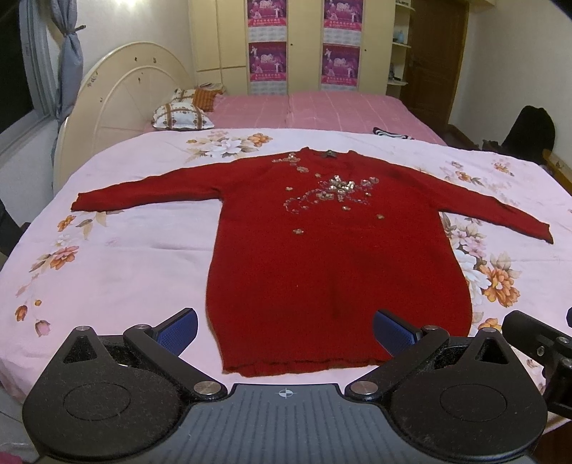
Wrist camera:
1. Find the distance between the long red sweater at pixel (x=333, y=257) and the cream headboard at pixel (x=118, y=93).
158.5 cm
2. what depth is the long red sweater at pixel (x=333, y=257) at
40.6 cm
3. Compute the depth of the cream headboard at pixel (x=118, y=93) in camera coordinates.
114.1 cm
